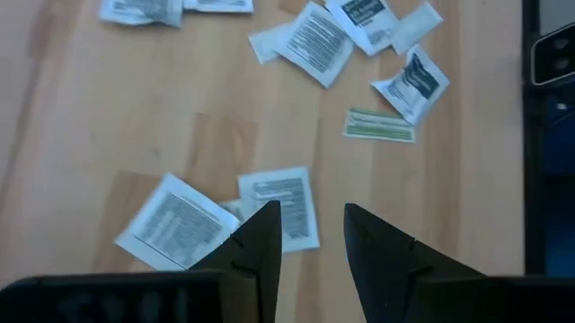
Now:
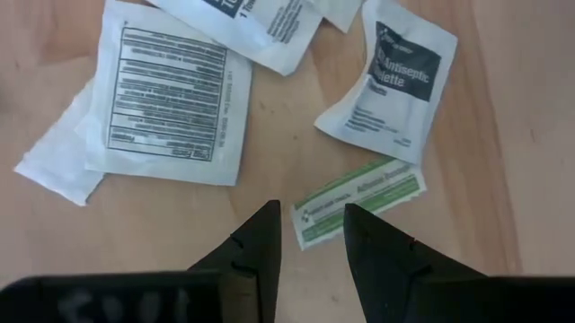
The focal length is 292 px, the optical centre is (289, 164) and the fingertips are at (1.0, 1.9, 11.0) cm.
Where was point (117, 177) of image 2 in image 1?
[283, 59]
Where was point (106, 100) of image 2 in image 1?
[294, 30]
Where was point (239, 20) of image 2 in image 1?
[357, 28]
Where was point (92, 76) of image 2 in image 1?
[293, 21]
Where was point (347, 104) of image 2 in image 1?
[388, 80]
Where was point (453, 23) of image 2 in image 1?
[449, 74]
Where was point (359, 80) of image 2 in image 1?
[398, 75]
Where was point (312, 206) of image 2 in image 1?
[356, 116]
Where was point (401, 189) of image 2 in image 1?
[401, 135]
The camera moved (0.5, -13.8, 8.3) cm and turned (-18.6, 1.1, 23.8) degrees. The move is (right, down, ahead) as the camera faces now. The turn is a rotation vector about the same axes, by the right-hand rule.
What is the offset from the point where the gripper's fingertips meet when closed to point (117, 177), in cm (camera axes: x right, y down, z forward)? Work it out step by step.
Same point in image 1: (283, 59)
Lens distortion: small
Without the rotation = (283, 59) rotated by (18.6, -1.1, -23.8) degrees = (204, -48)
Parallax in y = -48 − 177 = -225 px
Pixels from centre = -48 − 164 = -212 px
Depth = (focal length × move down − pixels from centre × move ahead) ÷ parallax = (292 × (-13.8) − (-212) × 8.3) ÷ (-225) = (-4029.6 − (-1759.6)) ÷ (-225) = -2270 ÷ (-225) = 10.1 cm
Right of the camera = (x − centre x) × depth ÷ focal length = (117 − 289) × 10.1 ÷ 292 = -5.9 cm
Down from the camera = (y − centre y) × depth ÷ focal length = (177 − 164) × 10.1 ÷ 292 = 0.4 cm
Offset = (right, down, depth) − fingertips = (-5.9, 0.4, 10.1) − (1.0, 1.9, 11.0) = (-6.9, -1.5, -0.9) cm
Would closing now pinch that exact spot? no
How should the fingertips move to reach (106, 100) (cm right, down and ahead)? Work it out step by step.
Same point in image 1: (294, 30)
Lens distortion: small
Without the rotation = (294, 30) rotated by (18.6, -1.1, -23.8) degrees = (199, -94)
Parallax in y = -94 − 100 = -194 px
Pixels from centre = -94 − 164 = -258 px
Depth = (focal length × move down − pixels from centre × move ahead) ÷ parallax = (292 × (-13.8) − (-258) × 8.3) ÷ (-194) = (-4029.6 − (-2141.4)) ÷ (-194) = -1888.2 ÷ (-194) = 9.7 cm
Right of the camera = (x − centre x) × depth ÷ focal length = (106 − 289) × 9.7 ÷ 292 = -6.1 cm
Down from the camera = (y − centre y) × depth ÷ focal length = (100 − 164) × 9.7 ÷ 292 = -2.1 cm
Offset = (right, down, depth) − fingertips = (-6.1, -2.1, 9.7) − (1.0, 1.9, 11.0) = (-7.1, -4.0, -1.3) cm
Would closing now pinch that exact spot? no
